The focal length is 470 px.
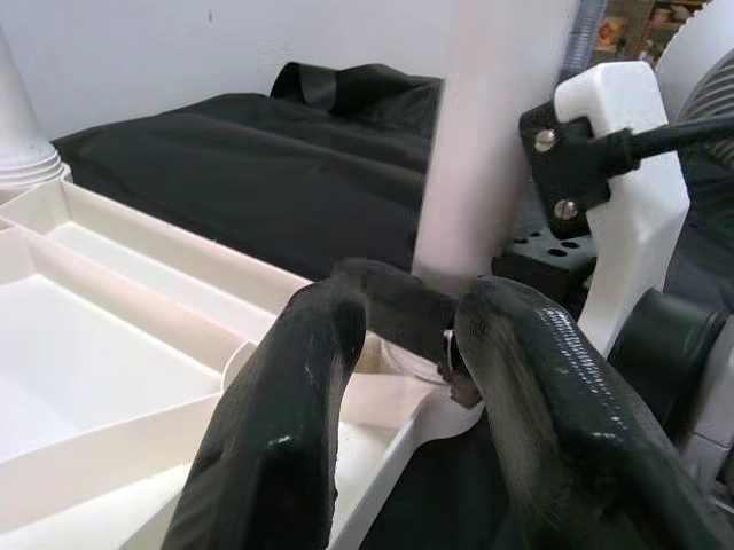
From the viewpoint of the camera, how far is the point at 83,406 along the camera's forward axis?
202 mm

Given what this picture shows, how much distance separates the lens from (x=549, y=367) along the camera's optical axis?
0.06m

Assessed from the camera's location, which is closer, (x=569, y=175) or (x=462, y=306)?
(x=462, y=306)

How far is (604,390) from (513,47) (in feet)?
0.37

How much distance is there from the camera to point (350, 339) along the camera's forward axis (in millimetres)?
85

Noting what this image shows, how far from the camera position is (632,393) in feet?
0.20

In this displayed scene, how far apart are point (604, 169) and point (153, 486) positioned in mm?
189

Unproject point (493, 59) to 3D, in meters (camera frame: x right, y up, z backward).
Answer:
(0.037, 0.066, -0.141)

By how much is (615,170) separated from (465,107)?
0.175 feet

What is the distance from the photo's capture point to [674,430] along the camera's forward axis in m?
0.13

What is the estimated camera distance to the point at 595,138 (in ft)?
0.40

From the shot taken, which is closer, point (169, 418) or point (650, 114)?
point (650, 114)

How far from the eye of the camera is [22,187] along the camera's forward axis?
0.29 meters

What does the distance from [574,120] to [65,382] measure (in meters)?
0.23

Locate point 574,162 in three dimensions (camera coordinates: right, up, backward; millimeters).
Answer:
(56, 31, -127)

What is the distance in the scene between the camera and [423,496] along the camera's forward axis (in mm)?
186

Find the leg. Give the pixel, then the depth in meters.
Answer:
(493, 126), 0.148 meters

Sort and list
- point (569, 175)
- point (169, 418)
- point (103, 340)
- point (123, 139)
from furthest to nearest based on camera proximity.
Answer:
1. point (123, 139)
2. point (103, 340)
3. point (169, 418)
4. point (569, 175)
